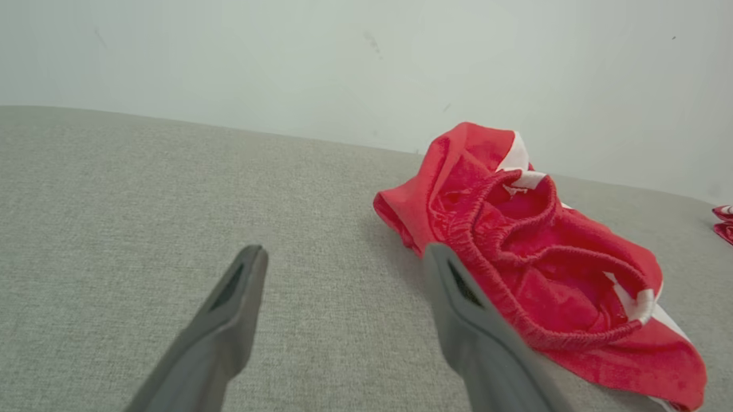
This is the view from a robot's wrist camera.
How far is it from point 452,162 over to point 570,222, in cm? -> 7.8cm
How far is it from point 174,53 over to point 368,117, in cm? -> 33.7cm
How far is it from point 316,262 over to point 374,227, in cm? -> 6.3cm
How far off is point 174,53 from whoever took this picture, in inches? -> 22.9in
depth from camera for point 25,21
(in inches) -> 20.4in
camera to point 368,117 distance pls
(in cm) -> 70.3cm
